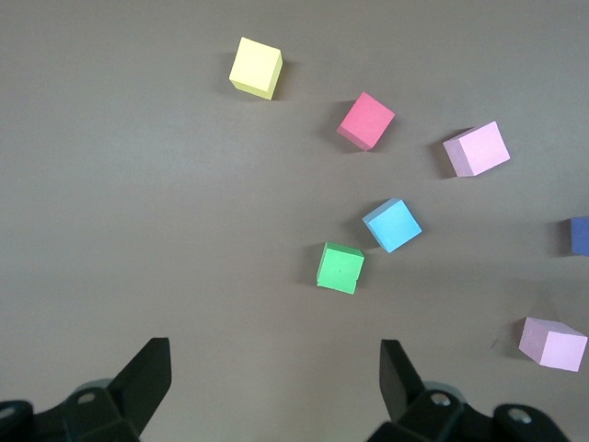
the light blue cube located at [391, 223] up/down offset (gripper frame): up 3 cm
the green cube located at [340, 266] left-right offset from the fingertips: right 8 cm
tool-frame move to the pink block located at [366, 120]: right 11 cm, then up 18 cm, then forward 38 cm
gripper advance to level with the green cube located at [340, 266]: 39 cm
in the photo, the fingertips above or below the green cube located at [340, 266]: below
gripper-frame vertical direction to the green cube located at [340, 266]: down
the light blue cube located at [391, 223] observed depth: 55 cm
